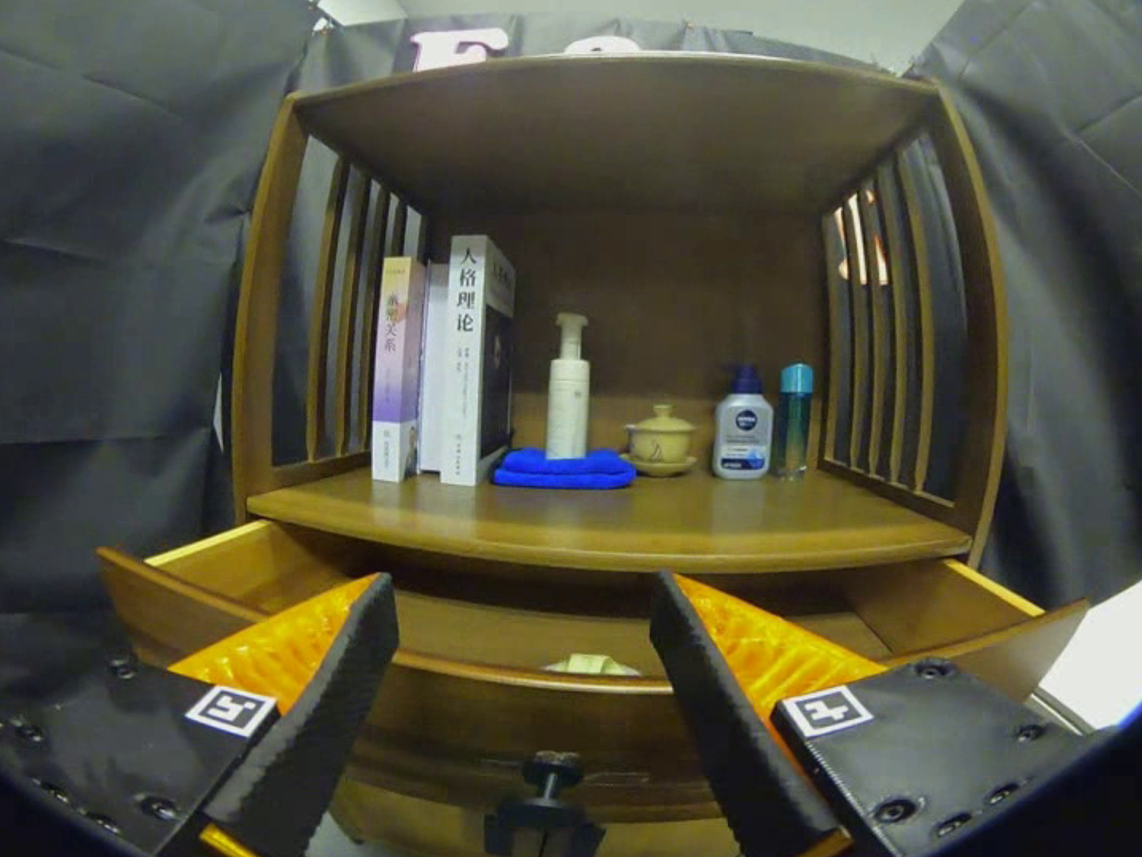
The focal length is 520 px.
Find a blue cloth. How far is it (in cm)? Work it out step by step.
Position in the image: (598, 472)
Opposite edges: (497, 468), (633, 468)
Apparent size = 633 - 497 = 136 px
Physical size ~ 12.7 cm
Distance from the camera = focal length * physical size / apparent size = 520 * 12.7 / 136 = 48.6 cm
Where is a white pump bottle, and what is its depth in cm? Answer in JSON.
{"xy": [569, 368], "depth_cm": 54.7}
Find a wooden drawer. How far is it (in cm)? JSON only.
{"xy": [456, 647], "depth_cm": 33.1}
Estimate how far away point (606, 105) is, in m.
0.379
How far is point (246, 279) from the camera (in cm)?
34.3
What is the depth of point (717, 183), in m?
0.529
